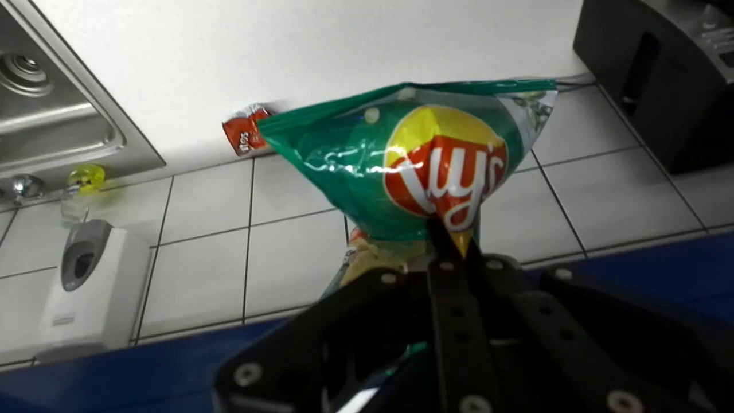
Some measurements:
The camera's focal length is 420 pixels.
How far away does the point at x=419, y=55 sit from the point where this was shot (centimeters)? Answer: That's 81.8 centimeters.
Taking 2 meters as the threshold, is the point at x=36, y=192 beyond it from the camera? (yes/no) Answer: no
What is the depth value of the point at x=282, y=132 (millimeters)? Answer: About 147 millimeters.
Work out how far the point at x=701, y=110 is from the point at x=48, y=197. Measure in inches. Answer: Roughly 49.8 inches.
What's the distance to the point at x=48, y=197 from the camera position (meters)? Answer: Depth: 0.979 meters.
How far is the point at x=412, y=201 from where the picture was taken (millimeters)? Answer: The depth is 144 millimeters.
